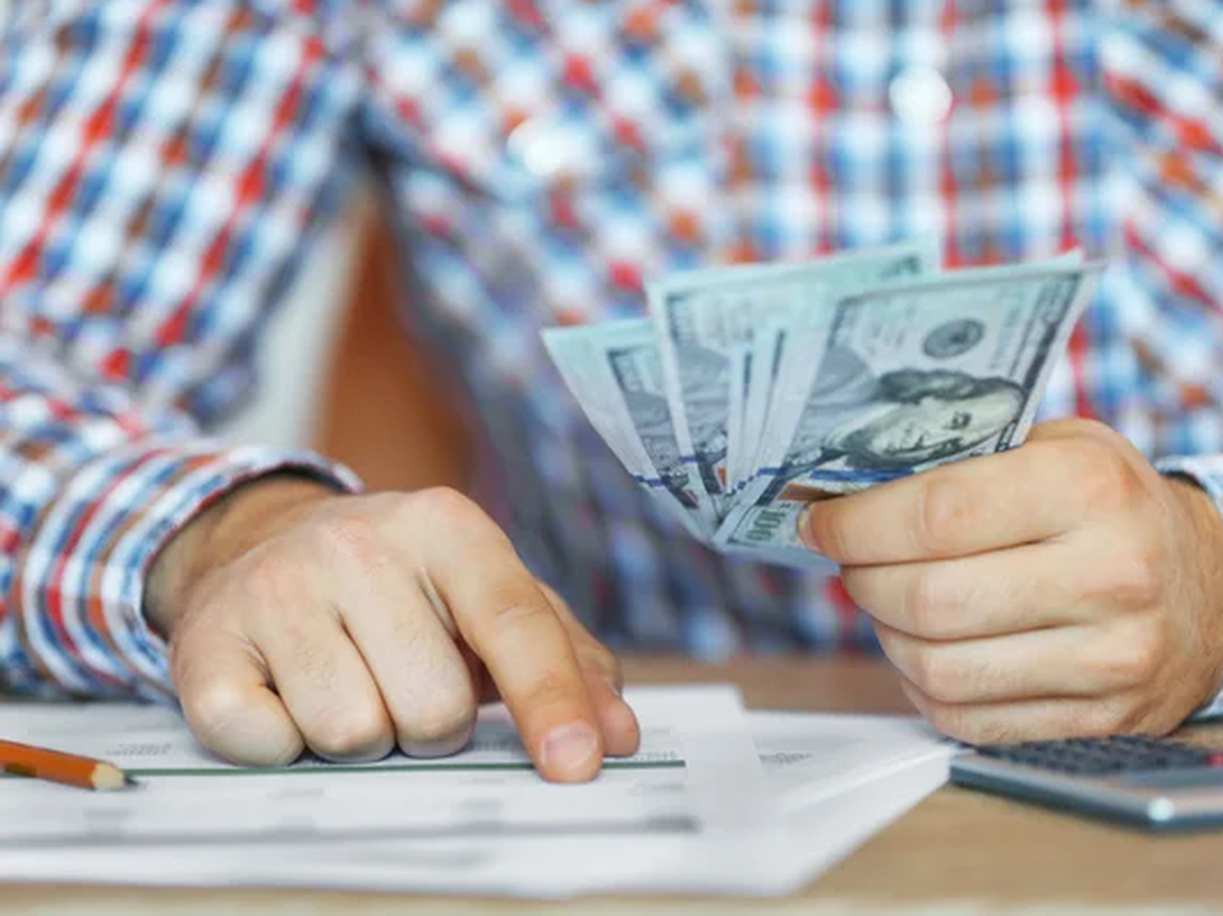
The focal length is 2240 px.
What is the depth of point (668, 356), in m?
0.547
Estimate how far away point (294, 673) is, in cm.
58.5
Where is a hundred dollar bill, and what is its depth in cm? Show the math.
Pixel: (912, 389)
Endpoints: (714, 540), (1095, 269)
Size in the image = √((1095 − 714)² + (540 − 269)²) = 468 px
Actual size ≈ 11.6 cm
Depth = focal length × actual size / size in the image = 2240 × 11.6 / 468 = 55.5 cm
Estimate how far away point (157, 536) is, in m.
0.718
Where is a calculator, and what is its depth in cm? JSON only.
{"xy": [1159, 781], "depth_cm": 51.0}
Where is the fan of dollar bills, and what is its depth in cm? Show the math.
Pixel: (815, 379)
Endpoints: (595, 425), (1081, 311)
Size in the image = √((1081 − 595)² + (425 − 311)²) = 499 px
Actual size ≈ 12.3 cm
Depth = focal length × actual size / size in the image = 2240 × 12.3 / 499 = 55.2 cm
